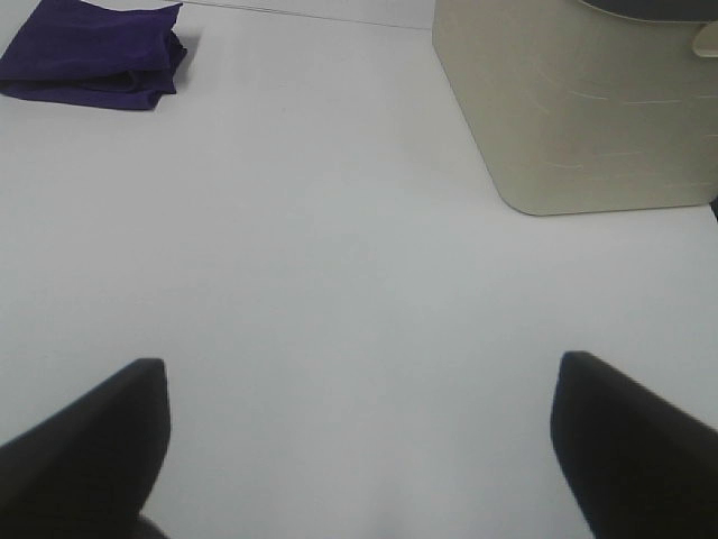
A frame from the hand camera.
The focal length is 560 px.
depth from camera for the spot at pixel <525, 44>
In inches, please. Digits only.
15.3
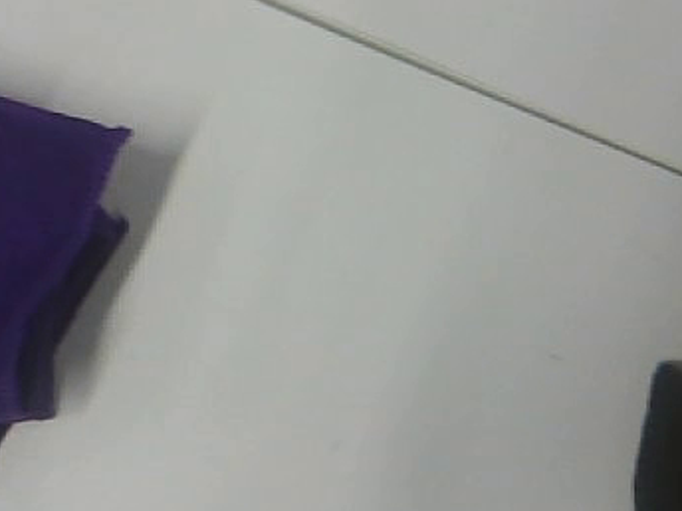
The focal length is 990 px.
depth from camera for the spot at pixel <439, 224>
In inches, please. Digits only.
14.8
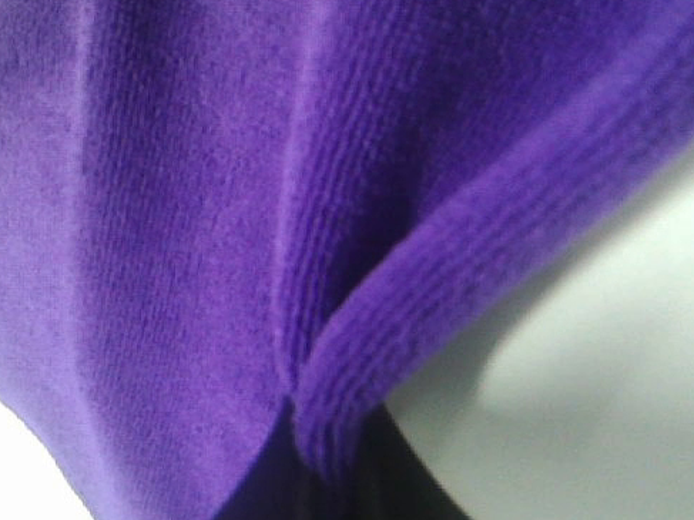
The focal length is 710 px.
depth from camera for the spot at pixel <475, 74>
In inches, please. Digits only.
3.4
